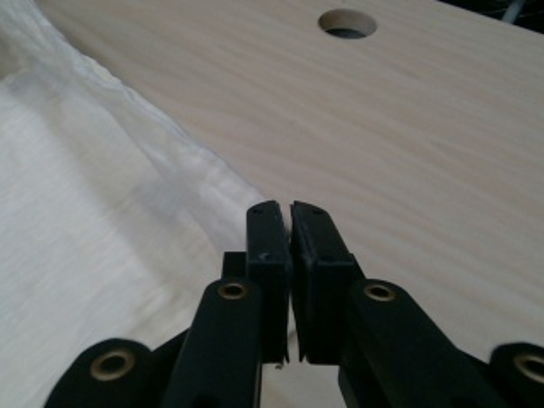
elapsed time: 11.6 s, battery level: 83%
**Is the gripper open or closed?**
Closed, or very nearly so.

**Pixel 223,89 is how far from the camera? A rough figure will do.**
Pixel 223,89 sits about 26 cm away.

**Which object, the pale cloth at 16,237 or pixel 293,277, has more distance to the camera?**
The pale cloth at 16,237 is more distant.

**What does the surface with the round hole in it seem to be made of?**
It seems to be made of light-coloured wood or a wood-look board.

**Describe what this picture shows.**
A black gripper points out over a pale wood-grain surface with a round hole in it, and a white cloth lies on the left.

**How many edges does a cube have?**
A cube has 12 edges.

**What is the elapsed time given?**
The elapsed time is 11.6 s.

**Estimate depth: pixel 536,92. A rough figure will do.**
I'd estimate 26 cm.

